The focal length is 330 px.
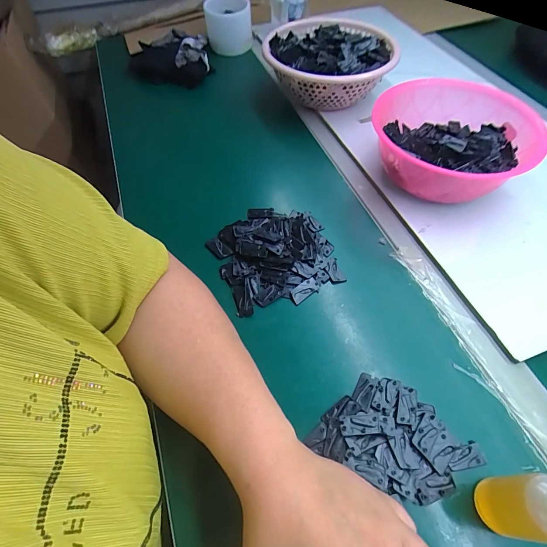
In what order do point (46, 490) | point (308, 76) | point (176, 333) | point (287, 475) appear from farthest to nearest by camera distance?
point (308, 76) > point (176, 333) > point (287, 475) > point (46, 490)

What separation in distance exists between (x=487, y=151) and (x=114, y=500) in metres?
0.500

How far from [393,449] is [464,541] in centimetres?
7.4

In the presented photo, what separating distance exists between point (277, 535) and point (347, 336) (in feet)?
0.597

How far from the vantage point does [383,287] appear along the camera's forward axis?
1.214 ft

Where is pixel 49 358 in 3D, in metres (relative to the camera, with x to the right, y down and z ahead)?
(-0.119, 0.045, 0.178)

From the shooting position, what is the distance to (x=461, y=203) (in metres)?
0.396

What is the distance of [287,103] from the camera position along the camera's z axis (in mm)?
538

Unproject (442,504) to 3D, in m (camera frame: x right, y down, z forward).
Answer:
(0.132, 0.180, 0.260)

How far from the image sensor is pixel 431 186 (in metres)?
0.376

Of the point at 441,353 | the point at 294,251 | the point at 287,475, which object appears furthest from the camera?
the point at 294,251

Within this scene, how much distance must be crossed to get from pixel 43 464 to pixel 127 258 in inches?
5.41

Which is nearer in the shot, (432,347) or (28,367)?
(28,367)

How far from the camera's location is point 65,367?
0.184 m

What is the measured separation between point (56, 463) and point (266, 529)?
12.9 cm

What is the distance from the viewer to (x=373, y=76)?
1.502ft

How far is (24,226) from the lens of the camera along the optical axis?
0.591 feet

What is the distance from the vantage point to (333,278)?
1.225 ft

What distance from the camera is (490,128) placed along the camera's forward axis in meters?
0.423

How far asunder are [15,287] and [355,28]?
60.1 centimetres

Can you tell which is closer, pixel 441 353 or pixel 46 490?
pixel 46 490

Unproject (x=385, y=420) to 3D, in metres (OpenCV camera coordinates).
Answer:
(0.097, 0.127, 0.289)

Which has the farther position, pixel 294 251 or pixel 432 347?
pixel 294 251
